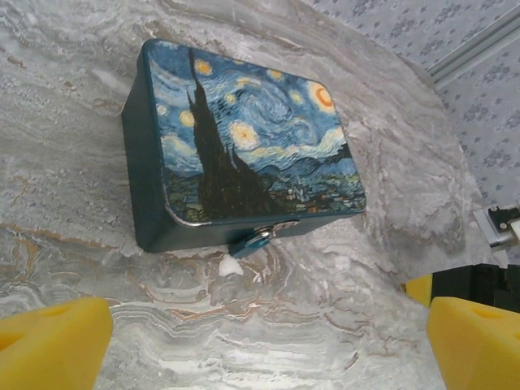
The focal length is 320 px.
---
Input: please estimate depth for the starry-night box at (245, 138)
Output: The camera is 8.6 inches from the starry-night box at (245, 138).
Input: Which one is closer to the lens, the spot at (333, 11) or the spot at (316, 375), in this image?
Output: Closer: the spot at (316, 375)
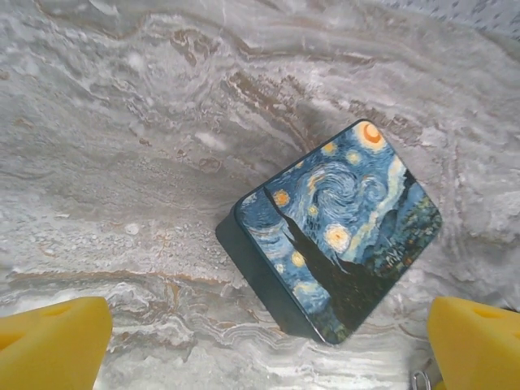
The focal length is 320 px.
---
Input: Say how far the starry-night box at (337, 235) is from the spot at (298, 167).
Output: Around 2.5 inches, point to point.
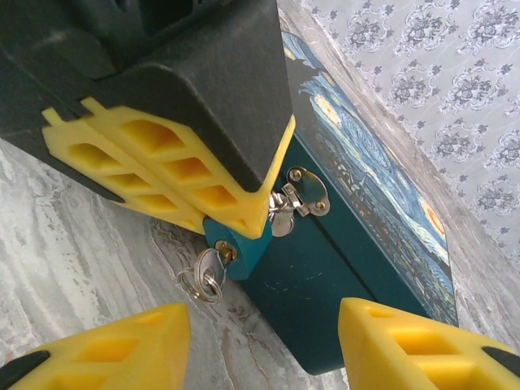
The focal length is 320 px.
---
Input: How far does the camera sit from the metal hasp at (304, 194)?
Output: About 5.2 inches from the camera.
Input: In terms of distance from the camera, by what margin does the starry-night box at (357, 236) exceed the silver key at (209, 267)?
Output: Around 1.2 inches, I think.
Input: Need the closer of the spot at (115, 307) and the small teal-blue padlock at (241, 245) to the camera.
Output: Pretty sure it's the small teal-blue padlock at (241, 245).
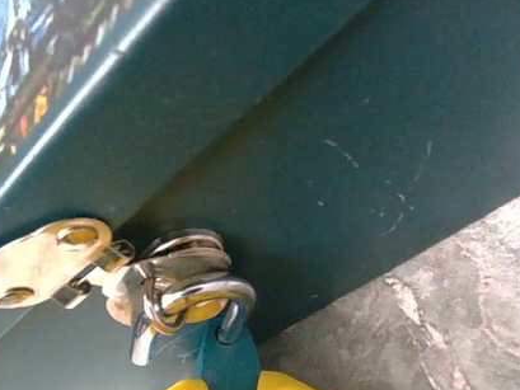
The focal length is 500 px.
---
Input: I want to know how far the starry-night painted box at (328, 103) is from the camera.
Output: Roughly 2.4 inches.
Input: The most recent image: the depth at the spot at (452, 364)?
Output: 3.5 inches or so.
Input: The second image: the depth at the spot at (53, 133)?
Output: Roughly 10.7 inches.
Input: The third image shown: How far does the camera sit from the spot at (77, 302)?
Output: I'd say 5.4 inches.
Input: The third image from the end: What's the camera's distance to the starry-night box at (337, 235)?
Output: 10.0 inches.
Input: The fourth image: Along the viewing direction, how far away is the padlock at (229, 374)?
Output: Roughly 3.6 inches from the viewpoint.
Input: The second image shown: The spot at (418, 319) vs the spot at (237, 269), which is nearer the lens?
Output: The spot at (237, 269) is nearer.
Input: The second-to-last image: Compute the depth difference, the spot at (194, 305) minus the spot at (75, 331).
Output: By about 1.4 inches.
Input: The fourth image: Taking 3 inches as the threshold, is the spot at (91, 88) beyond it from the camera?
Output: No
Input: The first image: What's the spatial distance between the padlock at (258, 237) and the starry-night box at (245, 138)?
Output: ~3.0 inches
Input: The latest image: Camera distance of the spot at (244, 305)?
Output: Depth: 3.2 inches.
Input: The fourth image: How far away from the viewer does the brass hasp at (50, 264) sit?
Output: The camera is 2.4 inches from the brass hasp at (50, 264).
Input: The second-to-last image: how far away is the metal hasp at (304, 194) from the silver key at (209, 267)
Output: Estimated: 2.1 inches.
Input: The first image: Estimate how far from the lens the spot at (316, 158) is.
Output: Looks like 10.0 inches.
